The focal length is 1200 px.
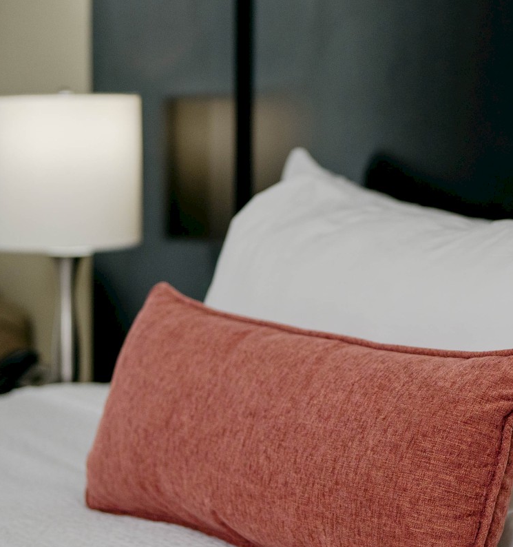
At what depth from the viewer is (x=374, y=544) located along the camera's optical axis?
43.9 inches

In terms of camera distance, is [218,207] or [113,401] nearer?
[113,401]

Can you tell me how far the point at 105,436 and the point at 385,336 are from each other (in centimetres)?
36

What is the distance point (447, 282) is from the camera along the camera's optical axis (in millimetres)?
1389

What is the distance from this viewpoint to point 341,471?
1.14 metres

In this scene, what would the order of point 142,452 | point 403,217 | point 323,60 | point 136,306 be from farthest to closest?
point 136,306 → point 323,60 → point 403,217 → point 142,452

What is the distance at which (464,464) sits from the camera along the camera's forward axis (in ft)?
3.58

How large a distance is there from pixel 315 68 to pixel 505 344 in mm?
1008

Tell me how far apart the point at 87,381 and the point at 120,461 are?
145 cm

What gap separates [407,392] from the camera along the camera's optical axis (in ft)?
3.76

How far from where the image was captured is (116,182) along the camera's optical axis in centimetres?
232

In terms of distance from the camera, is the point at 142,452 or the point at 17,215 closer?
the point at 142,452

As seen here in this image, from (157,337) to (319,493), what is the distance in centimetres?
37

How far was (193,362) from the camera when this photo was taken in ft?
4.47

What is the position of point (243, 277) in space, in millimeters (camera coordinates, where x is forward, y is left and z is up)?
(1709, 19, -7)

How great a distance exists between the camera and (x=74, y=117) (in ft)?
7.42

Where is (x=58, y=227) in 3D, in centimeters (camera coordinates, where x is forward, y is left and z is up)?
(228, 38, 9)

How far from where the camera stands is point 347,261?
1.55m

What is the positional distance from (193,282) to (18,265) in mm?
697

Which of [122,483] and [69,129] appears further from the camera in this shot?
[69,129]

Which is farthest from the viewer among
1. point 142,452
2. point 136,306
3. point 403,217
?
point 136,306

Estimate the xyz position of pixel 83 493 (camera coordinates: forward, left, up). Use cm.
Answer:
(153, 22, -29)

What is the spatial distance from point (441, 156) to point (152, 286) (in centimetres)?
83
